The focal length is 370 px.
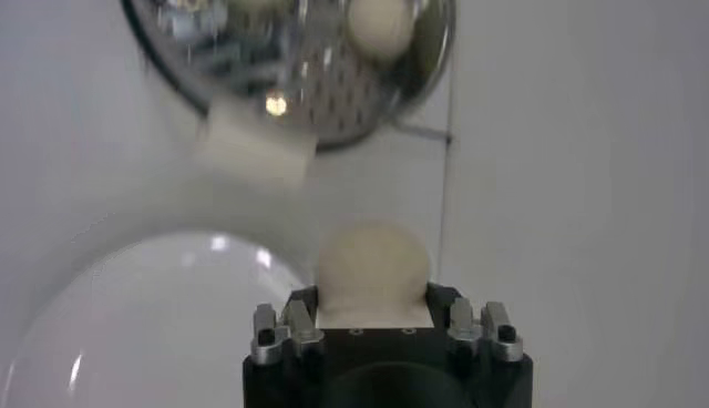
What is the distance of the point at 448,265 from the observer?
0.601 metres

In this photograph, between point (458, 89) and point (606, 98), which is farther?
point (606, 98)

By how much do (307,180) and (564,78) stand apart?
1.861ft

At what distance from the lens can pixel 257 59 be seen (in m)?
0.339

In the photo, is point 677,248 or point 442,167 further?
point 677,248

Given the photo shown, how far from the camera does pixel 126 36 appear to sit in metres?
0.422

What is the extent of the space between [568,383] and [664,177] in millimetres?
528

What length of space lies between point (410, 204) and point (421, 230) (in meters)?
0.045

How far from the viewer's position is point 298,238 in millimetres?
494

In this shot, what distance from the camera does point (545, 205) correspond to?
69.5cm

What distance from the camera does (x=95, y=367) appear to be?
37.6 centimetres

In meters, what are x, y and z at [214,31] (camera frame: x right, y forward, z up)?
(-0.127, 0.322, 0.159)

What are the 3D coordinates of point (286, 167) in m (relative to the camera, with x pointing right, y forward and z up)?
(-0.057, 0.295, 0.034)

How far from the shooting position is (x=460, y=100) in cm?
64.5

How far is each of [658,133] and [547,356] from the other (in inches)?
23.02

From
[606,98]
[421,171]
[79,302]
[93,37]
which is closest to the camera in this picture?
[79,302]

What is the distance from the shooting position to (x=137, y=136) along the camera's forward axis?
1.373 feet

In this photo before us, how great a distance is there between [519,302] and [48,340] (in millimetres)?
666

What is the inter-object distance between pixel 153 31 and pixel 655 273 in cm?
101.3

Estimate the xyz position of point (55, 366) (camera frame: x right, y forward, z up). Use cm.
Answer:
(-29.8, 35.7, -15.4)

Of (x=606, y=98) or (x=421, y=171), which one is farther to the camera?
(x=606, y=98)

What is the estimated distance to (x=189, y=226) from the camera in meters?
0.434

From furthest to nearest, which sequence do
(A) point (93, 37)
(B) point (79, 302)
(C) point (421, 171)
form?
(C) point (421, 171) → (A) point (93, 37) → (B) point (79, 302)
